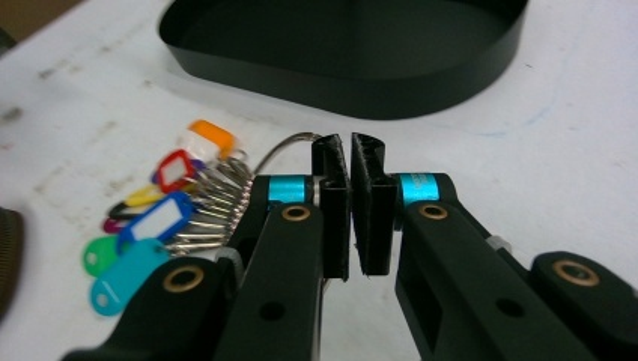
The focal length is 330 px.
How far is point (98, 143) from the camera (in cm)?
25.7
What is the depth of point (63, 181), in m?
0.240
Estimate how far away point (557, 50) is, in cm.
19.0
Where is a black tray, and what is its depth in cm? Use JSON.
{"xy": [373, 59], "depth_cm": 22.6}
